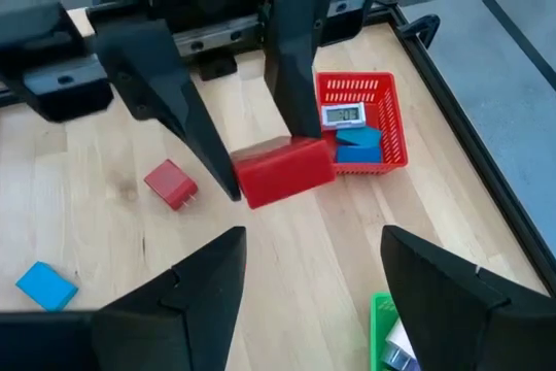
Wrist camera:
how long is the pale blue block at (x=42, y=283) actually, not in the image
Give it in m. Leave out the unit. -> 0.064
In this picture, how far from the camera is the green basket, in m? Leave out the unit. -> 0.383
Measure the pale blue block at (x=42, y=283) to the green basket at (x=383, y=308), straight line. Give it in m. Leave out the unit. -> 0.409
